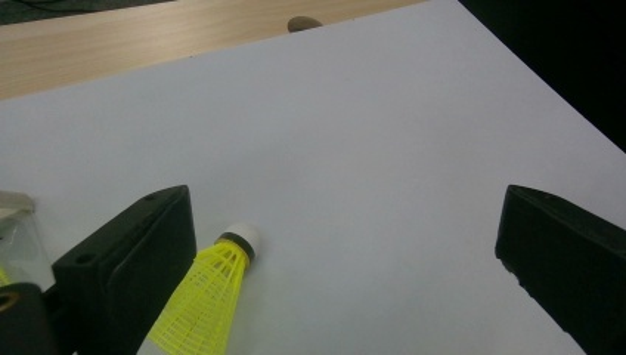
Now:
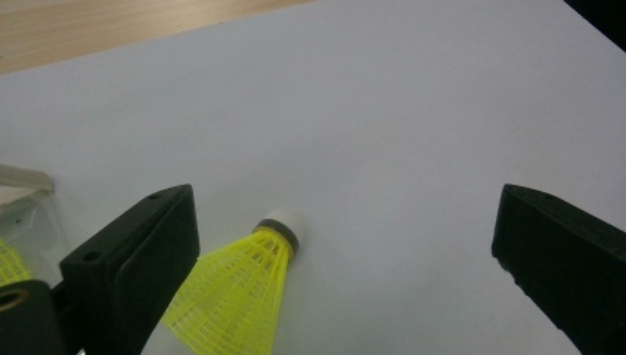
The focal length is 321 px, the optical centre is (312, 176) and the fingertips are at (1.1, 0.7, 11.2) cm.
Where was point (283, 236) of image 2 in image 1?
[241, 247]
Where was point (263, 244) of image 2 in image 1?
[222, 254]
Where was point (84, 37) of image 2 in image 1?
[63, 67]
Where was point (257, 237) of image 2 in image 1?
[218, 248]
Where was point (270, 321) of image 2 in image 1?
[228, 320]
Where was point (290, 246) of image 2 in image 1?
[246, 255]
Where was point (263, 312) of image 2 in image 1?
[222, 313]
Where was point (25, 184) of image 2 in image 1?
[9, 205]
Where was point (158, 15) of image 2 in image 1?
[134, 47]
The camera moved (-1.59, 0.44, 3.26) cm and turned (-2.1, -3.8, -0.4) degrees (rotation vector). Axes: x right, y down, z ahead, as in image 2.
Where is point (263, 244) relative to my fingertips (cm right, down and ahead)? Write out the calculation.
Same point in image 1: (222, 254)
Lens distortion: small
Without the rotation = (222, 254) rotated by (2.1, 3.8, 0.4) degrees = (245, 240)
Parallax in x = 245 − 263 = -18 px
Pixels from centre = 245 − 312 = -67 px
Depth = (focal length × move right − pixels from centre × move ahead) / parallax = (321 × (-1.59) − (-67) × 3.26) / (-18) = (-510.39 − (-218.42)) / (-18) = -291.97 / (-18) = 16.2 cm
Right of the camera = (x − centre x) × depth / focal length = (263 − 312) × 16.2 / 321 = -2.5 cm
Down from the camera = (y − centre y) × depth / focal length = (244 − 176) × 16.2 / 321 = 3.4 cm
Offset = (right, down, depth) − fingertips = (-2.5, 3.4, 16.2) − (1.1, 0.7, 11.2) = (-3.6, 2.7, 5.0) cm
Is that point where the fingertips would close? no
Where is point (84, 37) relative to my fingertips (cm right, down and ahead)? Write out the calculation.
Same point in image 1: (63, 67)
Lens distortion: small
Without the rotation = (63, 67) rotated by (2.1, 3.8, 0.4) degrees = (93, 58)
Parallax in y = 58 − 37 = 21 px
Pixels from centre = 58 − 176 = -118 px
Depth = (focal length × move down − pixels from centre × move ahead) / parallax = (321 × 0.44 − (-118) × 3.26) / 21 = (141.24 − (-384.68)) / 21 = 525.92 / 21 = 25.0 cm
Right of the camera ≈ -17.9 cm
Down from the camera ≈ -11.0 cm
Offset = (right, down, depth) − fingertips = (-17.9, -11.0, 25.0) − (1.1, 0.7, 11.2) = (-19.0, -11.7, 13.8) cm
Is that point where the fingertips would close? no
